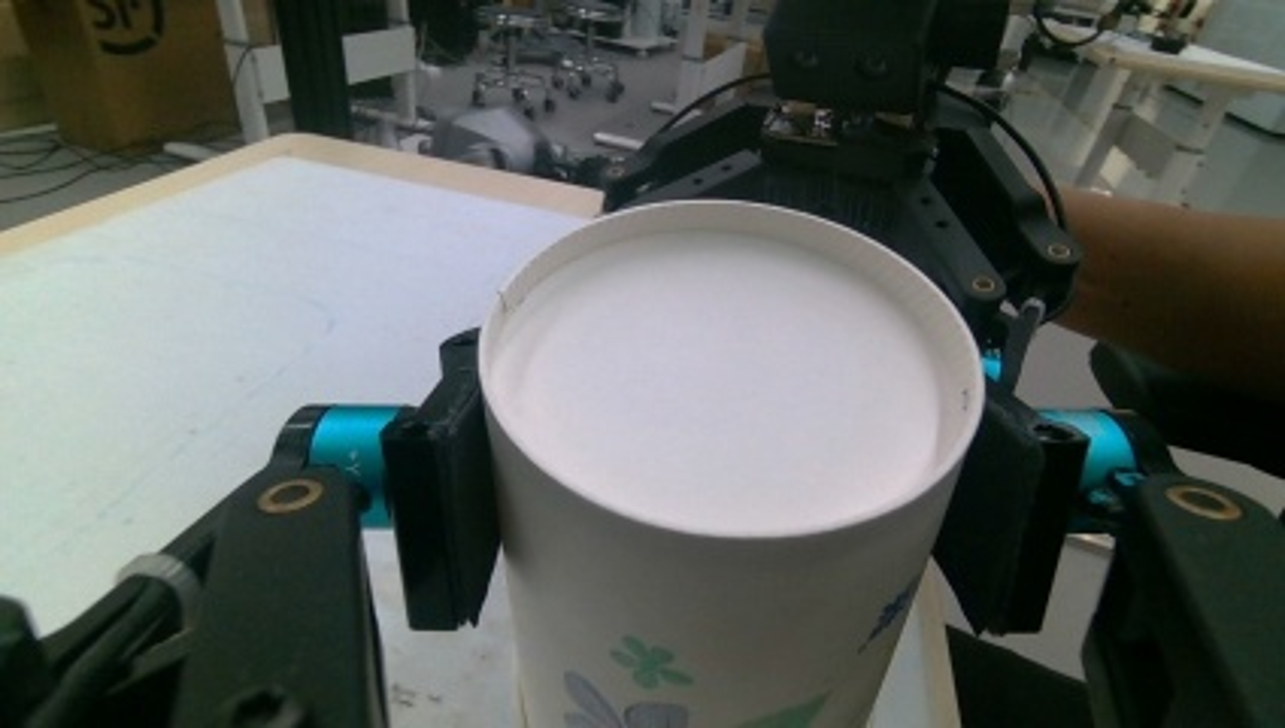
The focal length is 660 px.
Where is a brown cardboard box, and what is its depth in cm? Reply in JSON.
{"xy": [131, 68], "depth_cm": 202.2}
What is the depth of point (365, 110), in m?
2.574
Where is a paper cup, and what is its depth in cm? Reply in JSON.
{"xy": [734, 365], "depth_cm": 8.8}
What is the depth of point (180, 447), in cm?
27.1
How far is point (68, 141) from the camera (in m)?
2.132
